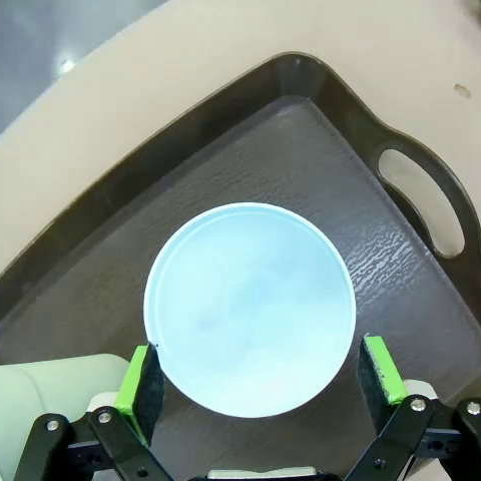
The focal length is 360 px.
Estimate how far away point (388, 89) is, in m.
0.256
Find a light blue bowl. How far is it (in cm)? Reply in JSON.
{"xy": [249, 301], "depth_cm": 18.5}
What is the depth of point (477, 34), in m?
0.259
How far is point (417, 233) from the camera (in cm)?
23.8
